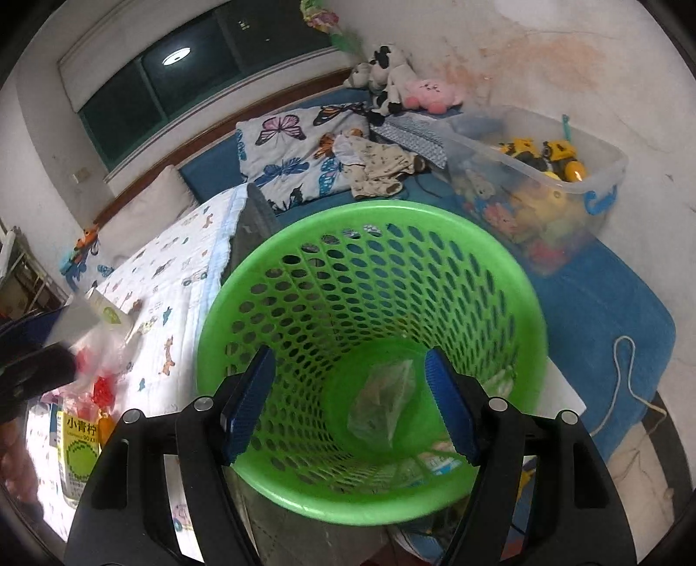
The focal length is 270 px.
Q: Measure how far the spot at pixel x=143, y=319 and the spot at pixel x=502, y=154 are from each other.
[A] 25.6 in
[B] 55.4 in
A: A
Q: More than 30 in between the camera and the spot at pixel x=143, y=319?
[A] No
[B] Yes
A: A
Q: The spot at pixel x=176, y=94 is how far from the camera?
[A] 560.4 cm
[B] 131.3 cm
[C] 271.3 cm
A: B
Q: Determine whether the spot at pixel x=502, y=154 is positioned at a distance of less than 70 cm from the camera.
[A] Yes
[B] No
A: A
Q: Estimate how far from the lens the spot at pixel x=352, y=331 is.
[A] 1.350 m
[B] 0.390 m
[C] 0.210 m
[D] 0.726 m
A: B
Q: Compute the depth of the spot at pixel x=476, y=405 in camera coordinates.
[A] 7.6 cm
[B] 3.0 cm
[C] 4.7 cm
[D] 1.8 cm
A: A
